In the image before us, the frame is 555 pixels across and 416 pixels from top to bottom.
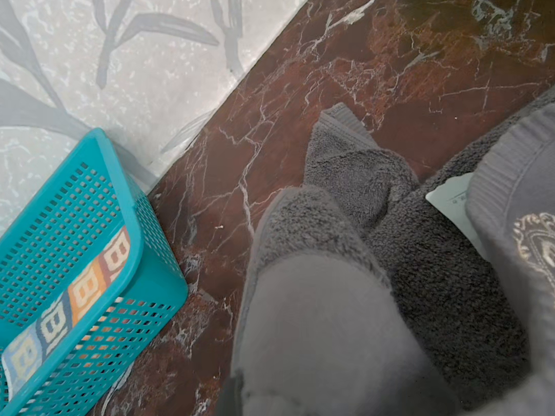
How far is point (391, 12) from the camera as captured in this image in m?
0.382

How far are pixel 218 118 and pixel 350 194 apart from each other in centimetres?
25.4

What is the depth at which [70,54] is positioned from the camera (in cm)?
39.2

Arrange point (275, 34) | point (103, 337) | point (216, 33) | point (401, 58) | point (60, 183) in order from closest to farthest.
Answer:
point (103, 337), point (401, 58), point (60, 183), point (216, 33), point (275, 34)

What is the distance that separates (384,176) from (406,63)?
0.124 meters

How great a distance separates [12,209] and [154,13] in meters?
0.308

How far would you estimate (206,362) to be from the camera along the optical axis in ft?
1.028

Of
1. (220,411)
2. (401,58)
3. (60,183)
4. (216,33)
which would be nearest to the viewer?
(220,411)

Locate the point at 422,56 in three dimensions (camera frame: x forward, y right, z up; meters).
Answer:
(0.336, 0.135, 0.134)

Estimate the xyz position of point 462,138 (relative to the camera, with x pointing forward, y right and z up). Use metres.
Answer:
(0.282, 0.142, 0.051)

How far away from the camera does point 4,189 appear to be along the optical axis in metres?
0.417

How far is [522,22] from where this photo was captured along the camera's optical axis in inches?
11.71

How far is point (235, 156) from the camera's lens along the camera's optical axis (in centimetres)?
41.8

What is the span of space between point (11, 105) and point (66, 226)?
0.520ft

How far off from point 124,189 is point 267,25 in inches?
13.20

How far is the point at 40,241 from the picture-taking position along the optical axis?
1.476ft

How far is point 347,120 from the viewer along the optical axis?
34.0cm

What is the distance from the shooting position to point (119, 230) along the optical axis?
0.438 metres

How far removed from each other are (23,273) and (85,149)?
19.5 cm

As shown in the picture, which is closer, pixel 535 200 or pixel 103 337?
pixel 535 200

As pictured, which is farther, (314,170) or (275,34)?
(275,34)

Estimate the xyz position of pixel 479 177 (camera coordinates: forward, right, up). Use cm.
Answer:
(17.1, 9.4, 1.4)
